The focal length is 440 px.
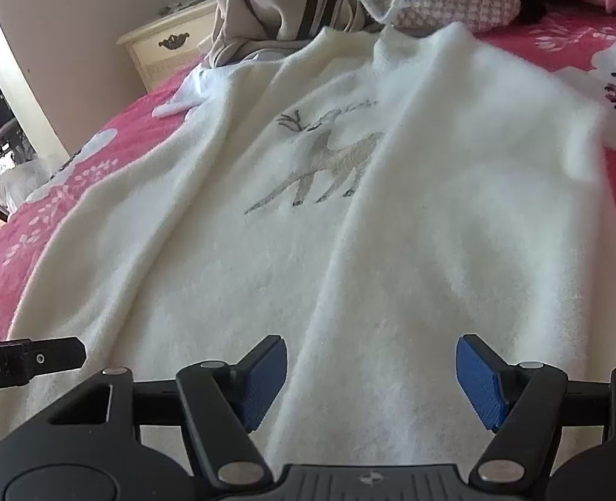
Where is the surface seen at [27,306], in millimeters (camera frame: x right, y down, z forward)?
(-238, 47, 319)

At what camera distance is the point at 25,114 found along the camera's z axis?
1418 mm

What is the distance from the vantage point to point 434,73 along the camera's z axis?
0.351 meters

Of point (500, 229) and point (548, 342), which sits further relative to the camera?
point (500, 229)

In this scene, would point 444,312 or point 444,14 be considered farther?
point 444,14

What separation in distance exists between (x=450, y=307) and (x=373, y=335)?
37 mm

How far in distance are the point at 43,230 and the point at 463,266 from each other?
47.6 centimetres

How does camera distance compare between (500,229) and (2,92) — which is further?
(2,92)

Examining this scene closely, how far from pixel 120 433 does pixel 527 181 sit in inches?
8.99

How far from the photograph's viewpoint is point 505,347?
168mm

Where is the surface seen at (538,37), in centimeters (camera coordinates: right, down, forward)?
(26.0, -24.9, 42.6)

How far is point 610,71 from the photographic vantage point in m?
0.328

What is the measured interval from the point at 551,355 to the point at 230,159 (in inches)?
13.00

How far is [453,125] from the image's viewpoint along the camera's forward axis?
29.5 centimetres

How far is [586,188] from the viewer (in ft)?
0.633

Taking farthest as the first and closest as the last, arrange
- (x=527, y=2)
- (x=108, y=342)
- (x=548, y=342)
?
(x=527, y=2), (x=108, y=342), (x=548, y=342)

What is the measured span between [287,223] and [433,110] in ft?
0.455

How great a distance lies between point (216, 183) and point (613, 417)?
1.185 ft

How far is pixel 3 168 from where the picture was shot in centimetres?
155.9

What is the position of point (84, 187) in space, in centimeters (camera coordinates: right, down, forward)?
(-29.3, -7.8, 52.5)

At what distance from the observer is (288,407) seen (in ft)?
0.605

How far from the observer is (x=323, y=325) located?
8.21 inches

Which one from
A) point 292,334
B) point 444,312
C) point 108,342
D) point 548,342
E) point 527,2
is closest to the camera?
point 548,342
